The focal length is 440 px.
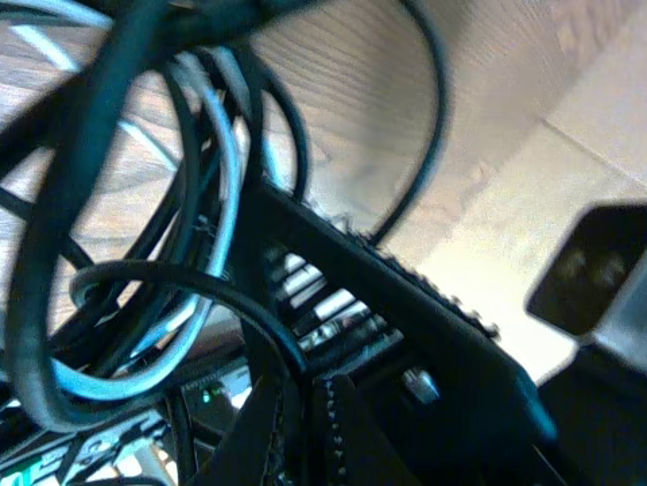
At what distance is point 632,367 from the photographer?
112 millimetres

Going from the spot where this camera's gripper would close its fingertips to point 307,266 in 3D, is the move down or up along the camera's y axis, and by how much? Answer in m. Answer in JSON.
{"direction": "up", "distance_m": 0.028}

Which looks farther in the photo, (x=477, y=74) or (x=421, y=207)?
(x=421, y=207)

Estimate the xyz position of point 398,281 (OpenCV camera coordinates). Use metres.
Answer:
(0.017, 0.009, 0.101)

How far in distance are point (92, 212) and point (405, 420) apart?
160 mm

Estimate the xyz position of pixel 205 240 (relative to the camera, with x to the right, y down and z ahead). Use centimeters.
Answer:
(-3.1, -0.1, 11.3)

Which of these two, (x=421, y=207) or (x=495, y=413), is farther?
(x=421, y=207)

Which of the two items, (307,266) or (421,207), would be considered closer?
(307,266)

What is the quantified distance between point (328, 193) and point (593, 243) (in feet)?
0.750

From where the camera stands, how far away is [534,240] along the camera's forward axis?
740mm

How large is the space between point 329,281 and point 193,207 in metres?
0.040

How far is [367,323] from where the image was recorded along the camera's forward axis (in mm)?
104

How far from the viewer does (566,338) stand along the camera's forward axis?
0.401 feet

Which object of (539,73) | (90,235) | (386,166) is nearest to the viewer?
(90,235)

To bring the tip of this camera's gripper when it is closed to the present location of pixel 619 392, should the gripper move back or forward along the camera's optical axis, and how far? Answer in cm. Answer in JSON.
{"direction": "forward", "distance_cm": 2.0}

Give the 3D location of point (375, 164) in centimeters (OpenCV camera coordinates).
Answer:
(4.3, -6.6, 36.8)

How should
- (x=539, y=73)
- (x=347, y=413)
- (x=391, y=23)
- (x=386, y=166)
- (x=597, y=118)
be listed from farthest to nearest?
(x=597, y=118)
(x=539, y=73)
(x=386, y=166)
(x=391, y=23)
(x=347, y=413)

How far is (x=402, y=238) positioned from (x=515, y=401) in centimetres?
52.1

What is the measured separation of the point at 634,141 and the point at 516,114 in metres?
0.223

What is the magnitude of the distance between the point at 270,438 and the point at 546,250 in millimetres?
765

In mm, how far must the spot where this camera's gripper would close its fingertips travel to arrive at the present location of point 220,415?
284

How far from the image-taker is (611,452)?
0.343 ft

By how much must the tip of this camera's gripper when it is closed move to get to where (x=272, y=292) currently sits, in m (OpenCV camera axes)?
(-0.009, -0.021, 0.016)

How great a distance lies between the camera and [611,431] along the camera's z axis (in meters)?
0.109

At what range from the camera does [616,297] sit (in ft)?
0.363

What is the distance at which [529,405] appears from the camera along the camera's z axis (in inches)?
3.56

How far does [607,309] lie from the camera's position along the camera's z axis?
111mm
